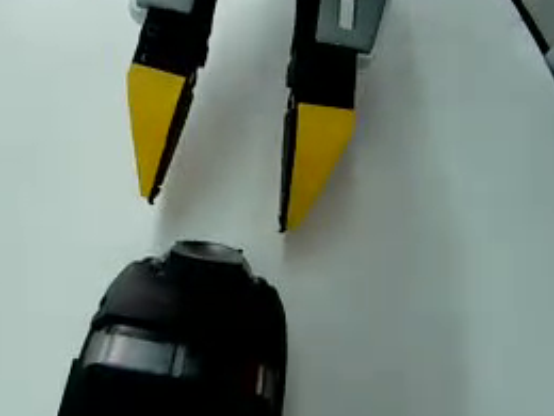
<question>distance the surface at (390,218) and the surface at (271,80)
1: 9.9 centimeters
2: 6.0 centimeters
3: 16.4 centimeters</question>
<answer>1</answer>
<question>how far is the surface at (525,329) from the surface at (380,167) in real life
1: 5.3 centimeters
2: 11.1 centimeters
3: 2.5 centimeters</question>
<answer>2</answer>
<question>For this photo, is the surface at (380,167) or the surface at (158,90) closer to the camera?
1: the surface at (380,167)
2: the surface at (158,90)</question>
<answer>2</answer>
<question>Along the optical axis, what's the offset from the surface at (390,218) to the surface at (271,80)?
1: 1.8 centimeters
2: 3.3 centimeters</question>
<answer>2</answer>
